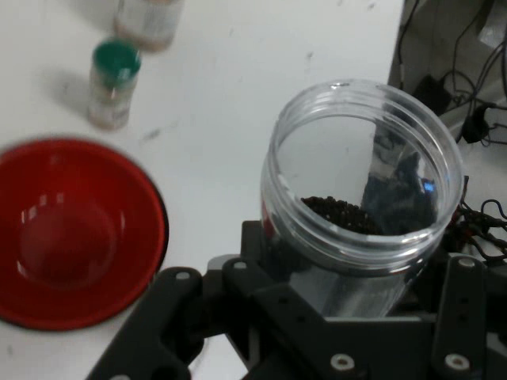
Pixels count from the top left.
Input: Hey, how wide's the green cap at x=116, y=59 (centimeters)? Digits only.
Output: 3.6
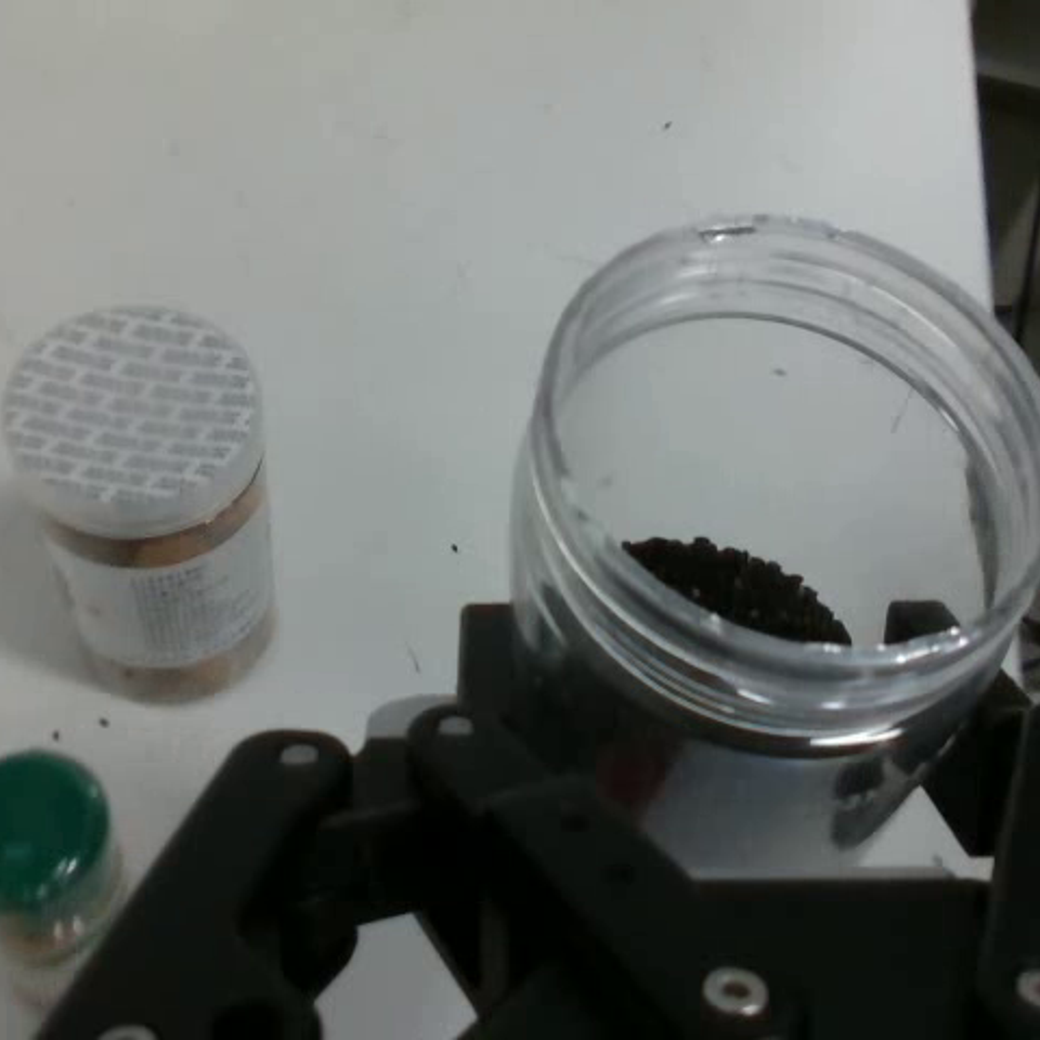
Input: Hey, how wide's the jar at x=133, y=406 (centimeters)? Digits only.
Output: 5.7
